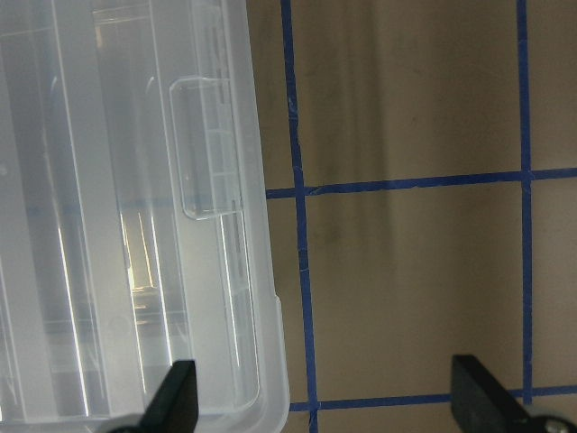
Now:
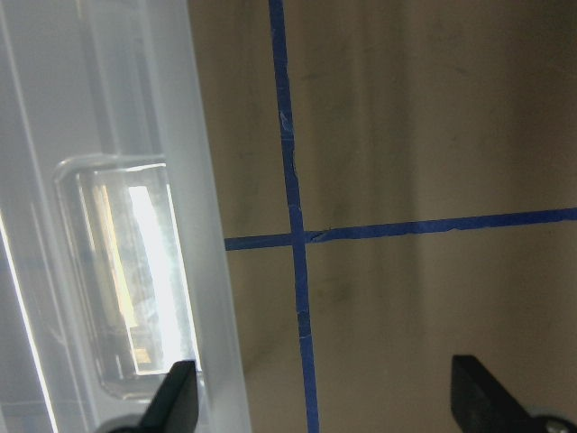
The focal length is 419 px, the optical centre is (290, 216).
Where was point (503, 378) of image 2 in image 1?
[459, 308]
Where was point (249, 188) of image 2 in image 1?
[264, 153]
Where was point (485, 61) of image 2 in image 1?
[434, 65]
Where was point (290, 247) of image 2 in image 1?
[294, 199]
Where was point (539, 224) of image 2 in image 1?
[479, 184]
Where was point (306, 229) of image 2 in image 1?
[305, 185]
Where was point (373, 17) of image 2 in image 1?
[354, 34]
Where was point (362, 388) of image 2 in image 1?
[348, 314]
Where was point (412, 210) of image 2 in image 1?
[384, 172]
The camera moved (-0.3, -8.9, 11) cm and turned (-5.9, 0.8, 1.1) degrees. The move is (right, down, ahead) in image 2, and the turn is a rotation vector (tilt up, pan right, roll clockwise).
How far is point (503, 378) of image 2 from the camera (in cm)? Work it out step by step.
In image 1: (459, 308)
Lens distortion: small
Corrected for the turn = (459, 308) rotated by (5.9, -0.8, -1.1) degrees = (451, 260)
Parallax in y = 260 − 378 = -118 px
Pixels from centre = 260 − 216 = 44 px
Depth = (focal length × move down − pixels from centre × move ahead) / parallax = (419 × (-8.9) − 44 × 11) / (-118) = (-3729.1 − 484) / (-118) = -4213.1 / (-118) = 35.7 cm
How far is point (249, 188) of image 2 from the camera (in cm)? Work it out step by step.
In image 1: (264, 153)
Lens distortion: small
Corrected for the turn = (264, 153) rotated by (5.9, -0.8, -1.1) degrees = (256, 109)
Parallax in y = 109 − 188 = -79 px
Pixels from centre = 109 − 216 = -107 px
Depth = (focal length × move down − pixels from centre × move ahead) / parallax = (419 × (-8.9) − (-107) × 11) / (-79) = (-3729.1 − (-1177)) / (-79) = -2552.1 / (-79) = 32.3 cm
